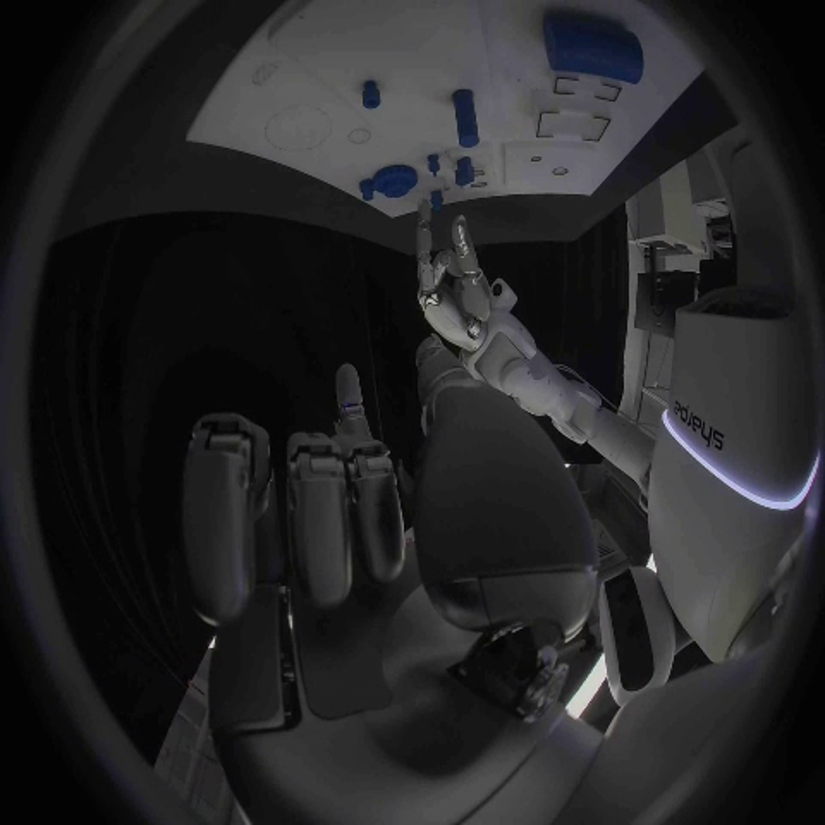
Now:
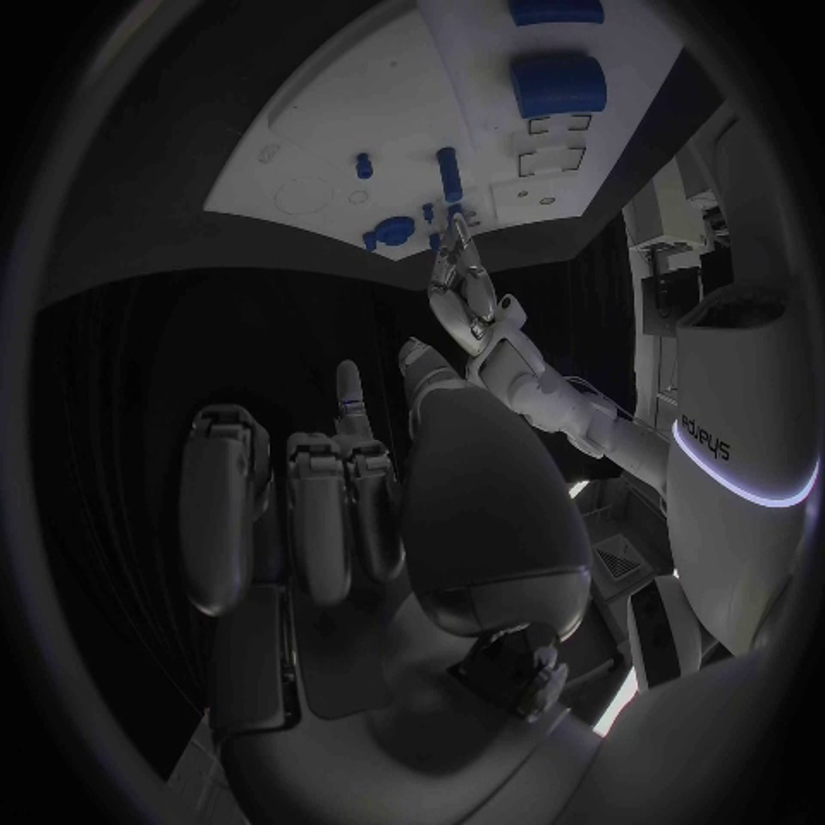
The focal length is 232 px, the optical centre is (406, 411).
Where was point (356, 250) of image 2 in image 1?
[351, 199]
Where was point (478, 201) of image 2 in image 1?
[488, 160]
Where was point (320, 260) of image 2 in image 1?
[311, 209]
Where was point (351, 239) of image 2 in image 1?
[346, 186]
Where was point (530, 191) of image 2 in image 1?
[544, 157]
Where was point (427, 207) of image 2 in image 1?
[432, 157]
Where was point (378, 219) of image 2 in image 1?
[379, 165]
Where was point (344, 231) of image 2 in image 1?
[340, 175]
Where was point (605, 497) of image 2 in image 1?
[584, 482]
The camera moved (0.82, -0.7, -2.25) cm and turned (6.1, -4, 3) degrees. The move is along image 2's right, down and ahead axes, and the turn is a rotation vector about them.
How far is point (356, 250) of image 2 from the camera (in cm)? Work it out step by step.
In image 1: (351, 199)
Lens distortion: too large to triangulate
Depth ≈ 36.7 cm
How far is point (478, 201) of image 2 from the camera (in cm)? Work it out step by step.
In image 1: (488, 160)
Lens distortion: too large to triangulate
Depth ≈ 25.3 cm
